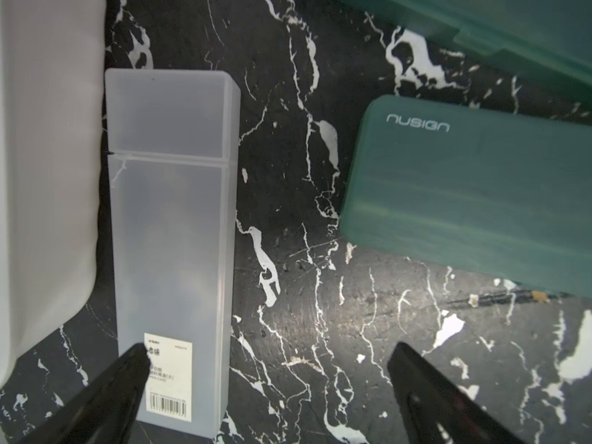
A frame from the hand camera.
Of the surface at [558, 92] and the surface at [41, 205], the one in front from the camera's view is the surface at [41, 205].
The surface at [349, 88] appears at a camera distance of 13.9 cm.
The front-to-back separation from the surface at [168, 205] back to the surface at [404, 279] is 2.3 cm.
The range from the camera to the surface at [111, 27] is 14.0 cm.
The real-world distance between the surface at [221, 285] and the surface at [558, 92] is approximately 19.5 cm.
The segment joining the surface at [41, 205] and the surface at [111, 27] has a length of 10.9 cm.
